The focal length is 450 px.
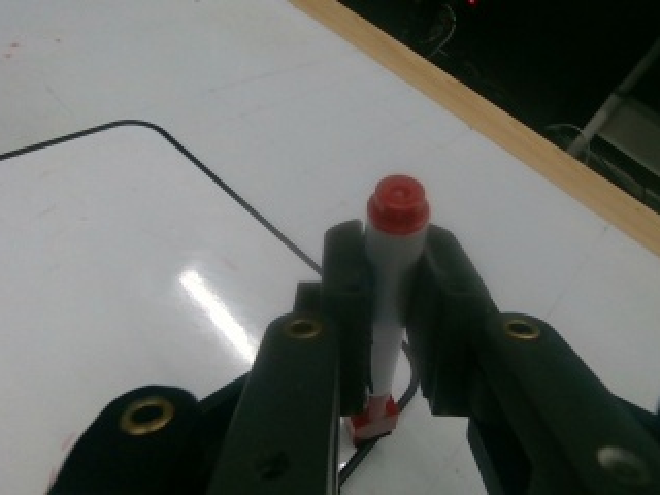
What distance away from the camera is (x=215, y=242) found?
8.21 inches

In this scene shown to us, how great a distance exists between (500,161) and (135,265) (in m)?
0.253

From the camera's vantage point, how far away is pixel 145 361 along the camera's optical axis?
0.541 ft

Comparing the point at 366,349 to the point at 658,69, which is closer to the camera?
the point at 366,349

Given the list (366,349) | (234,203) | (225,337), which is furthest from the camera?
(234,203)

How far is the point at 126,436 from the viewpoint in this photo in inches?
2.19

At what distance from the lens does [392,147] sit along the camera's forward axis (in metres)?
0.299

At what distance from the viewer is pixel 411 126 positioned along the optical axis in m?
0.321

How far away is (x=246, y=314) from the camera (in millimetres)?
188

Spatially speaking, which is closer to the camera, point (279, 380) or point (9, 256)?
point (279, 380)

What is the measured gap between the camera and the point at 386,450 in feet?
0.548

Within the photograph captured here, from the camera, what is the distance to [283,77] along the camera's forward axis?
0.324m

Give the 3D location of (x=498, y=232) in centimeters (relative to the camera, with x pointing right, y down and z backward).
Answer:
(10.2, -0.9, -26.8)

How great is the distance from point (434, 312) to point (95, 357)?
0.435 ft

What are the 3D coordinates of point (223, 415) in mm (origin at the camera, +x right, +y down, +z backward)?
(-15, 25, -66)

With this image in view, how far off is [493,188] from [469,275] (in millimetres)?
236

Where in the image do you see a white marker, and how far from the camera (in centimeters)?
(390, 279), 9.1 centimeters

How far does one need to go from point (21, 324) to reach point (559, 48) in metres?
1.687
